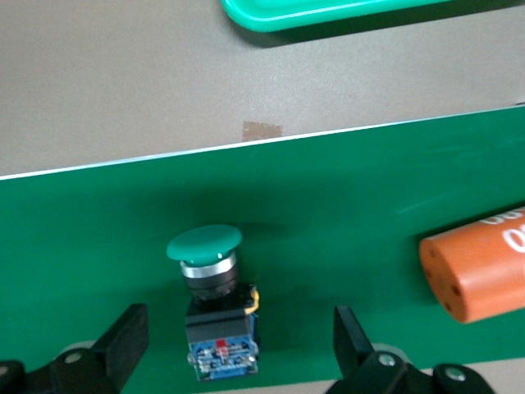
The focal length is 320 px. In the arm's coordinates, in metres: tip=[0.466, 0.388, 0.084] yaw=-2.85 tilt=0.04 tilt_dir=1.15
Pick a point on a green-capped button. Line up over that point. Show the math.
Green-capped button: pixel (215, 308)
Spot straight below the gripper: (243, 313)
Error right in the image ≈ -0.014 m
Error up in the image ≈ 0.005 m
Image right, in the arm's axes = (cos(yaw), sin(yaw)) = (cos(-2.85), sin(-2.85)) = (-0.958, -0.287)
Image up, in the arm's axes = (-sin(yaw), cos(yaw)) = (0.287, -0.958)
Move = error right × image right + error up × image up = -0.014 × (-0.958, -0.287) + 0.005 × (0.287, -0.958) = (0.015, -0.001) m
Target = tip + move = (0.466, 0.388) + (0.015, -0.001) = (0.481, 0.387) m
Distance to move = √(0.015² + (-0.001)²) = 0.015 m
Lined up before the move (within 0.02 m)? 0.015 < 0.02, so yes
